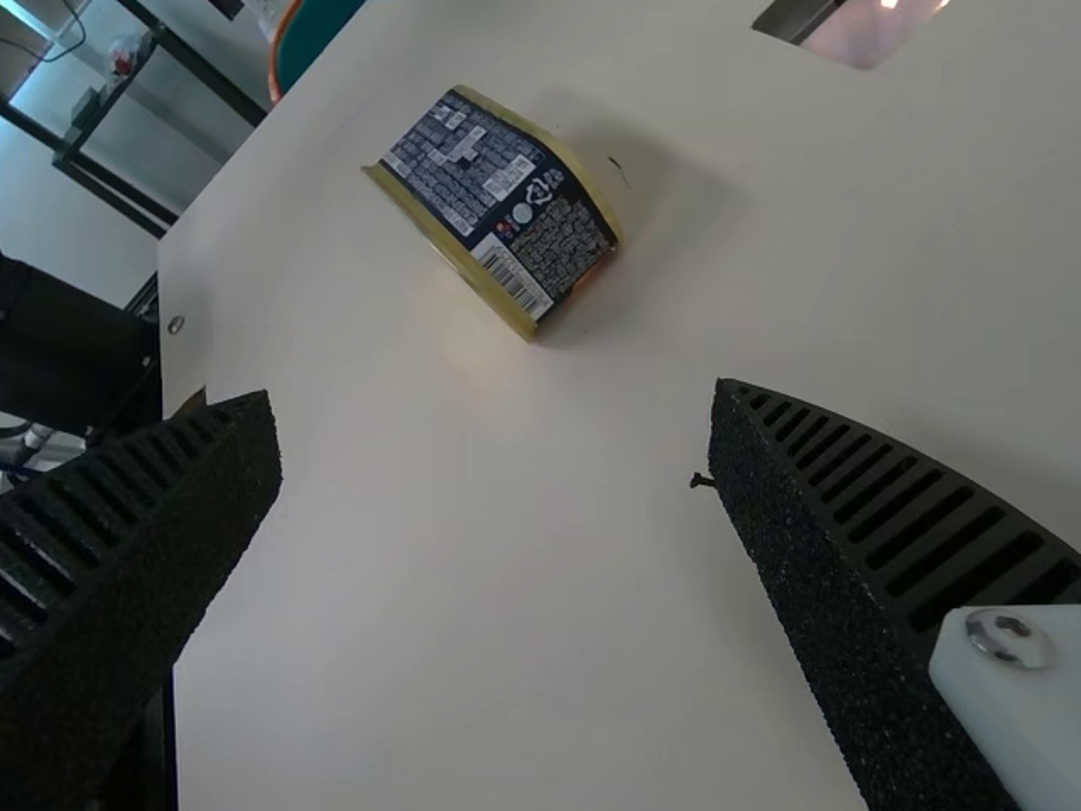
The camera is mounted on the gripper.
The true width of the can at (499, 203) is 50 mm.
